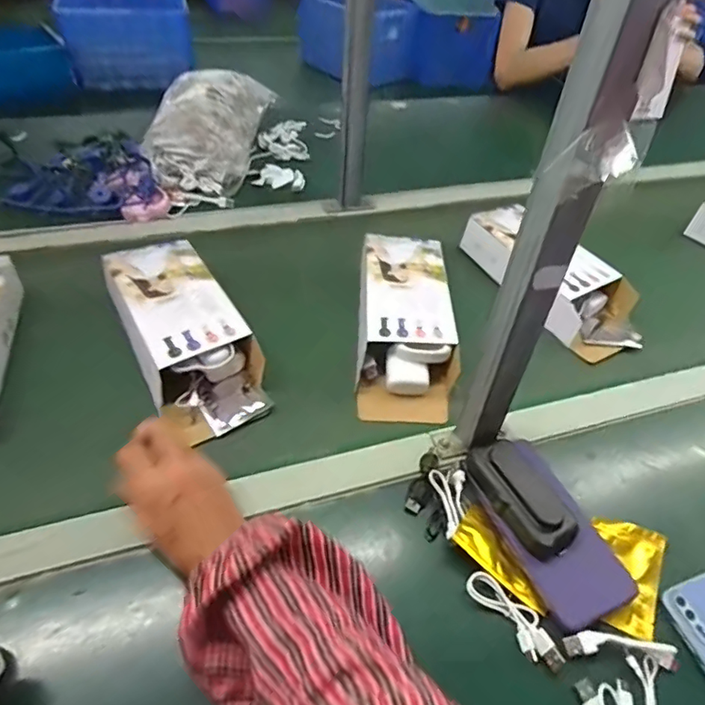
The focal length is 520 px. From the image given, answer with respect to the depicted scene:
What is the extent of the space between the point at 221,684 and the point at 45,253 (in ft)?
2.001

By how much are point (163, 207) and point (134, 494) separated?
0.464 metres

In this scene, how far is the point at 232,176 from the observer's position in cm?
81.1

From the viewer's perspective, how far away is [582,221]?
0.328m

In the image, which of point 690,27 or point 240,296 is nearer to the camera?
point 240,296

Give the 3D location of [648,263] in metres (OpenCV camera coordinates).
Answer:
(0.455, -0.137, 0.781)

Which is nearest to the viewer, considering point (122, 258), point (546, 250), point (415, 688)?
point (415, 688)

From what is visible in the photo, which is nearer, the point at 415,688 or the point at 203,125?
the point at 415,688

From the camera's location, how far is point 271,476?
48.6 centimetres

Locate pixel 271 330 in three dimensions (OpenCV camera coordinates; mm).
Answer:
(-133, -37, 864)

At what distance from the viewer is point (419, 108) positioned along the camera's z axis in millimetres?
1093

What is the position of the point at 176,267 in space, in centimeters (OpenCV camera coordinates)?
(-19.7, -9.6, 59.2)

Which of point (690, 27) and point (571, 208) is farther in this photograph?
point (690, 27)

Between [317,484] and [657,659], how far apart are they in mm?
301

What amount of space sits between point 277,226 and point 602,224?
1.633ft

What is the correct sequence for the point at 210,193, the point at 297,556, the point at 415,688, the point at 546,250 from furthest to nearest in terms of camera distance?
the point at 210,193 → the point at 297,556 → the point at 546,250 → the point at 415,688

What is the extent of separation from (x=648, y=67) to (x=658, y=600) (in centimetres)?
40.0

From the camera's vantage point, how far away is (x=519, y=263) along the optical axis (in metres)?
0.363

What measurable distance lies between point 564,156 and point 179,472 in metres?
0.340

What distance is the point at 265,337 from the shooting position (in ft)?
2.847

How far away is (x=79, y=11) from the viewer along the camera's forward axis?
1933mm

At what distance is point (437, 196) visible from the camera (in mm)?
816

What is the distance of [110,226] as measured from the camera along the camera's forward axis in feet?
2.487
